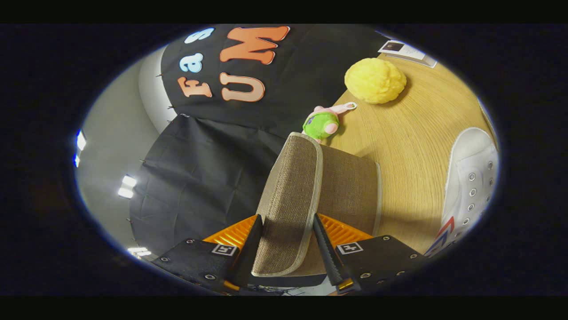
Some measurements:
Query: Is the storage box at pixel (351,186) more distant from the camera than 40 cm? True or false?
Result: false
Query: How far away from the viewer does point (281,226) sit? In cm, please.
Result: Roughly 13.2 cm from the viewpoint.
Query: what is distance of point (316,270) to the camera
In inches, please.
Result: 5.4 in from the camera.
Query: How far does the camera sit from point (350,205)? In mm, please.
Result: It's roughly 157 mm from the lens.
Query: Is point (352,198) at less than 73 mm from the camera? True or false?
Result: false
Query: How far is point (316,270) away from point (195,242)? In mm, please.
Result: I'd say 137 mm.
